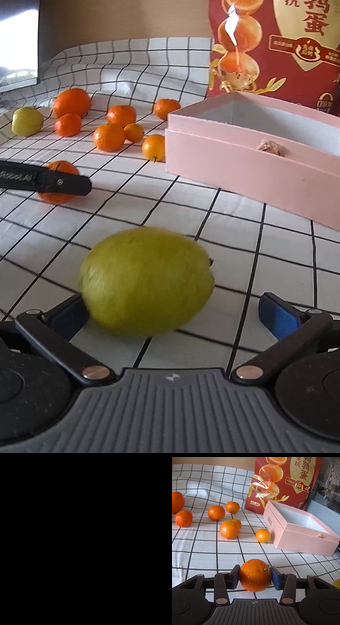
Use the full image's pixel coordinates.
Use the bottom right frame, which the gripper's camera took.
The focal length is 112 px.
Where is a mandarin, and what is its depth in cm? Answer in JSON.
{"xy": [254, 575], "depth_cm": 11.9}
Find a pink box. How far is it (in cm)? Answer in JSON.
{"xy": [303, 534], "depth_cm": 23.1}
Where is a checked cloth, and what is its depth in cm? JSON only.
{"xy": [179, 547], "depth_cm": 17.3}
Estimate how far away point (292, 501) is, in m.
0.392
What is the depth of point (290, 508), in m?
0.391
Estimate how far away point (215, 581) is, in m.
0.083
